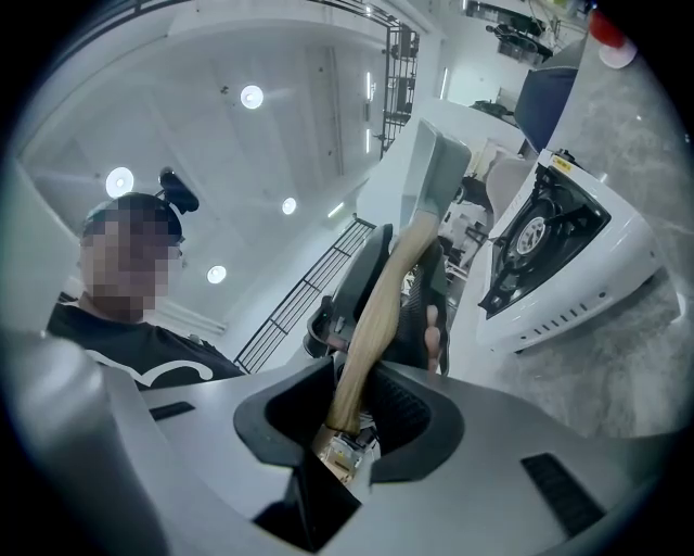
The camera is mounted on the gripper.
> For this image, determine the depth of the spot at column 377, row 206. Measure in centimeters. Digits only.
468
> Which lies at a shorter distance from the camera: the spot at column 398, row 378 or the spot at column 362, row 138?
spot at column 398, row 378
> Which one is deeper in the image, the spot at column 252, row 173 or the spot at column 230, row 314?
spot at column 230, row 314
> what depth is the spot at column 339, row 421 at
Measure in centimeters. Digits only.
8
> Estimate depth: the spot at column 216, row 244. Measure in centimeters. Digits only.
340
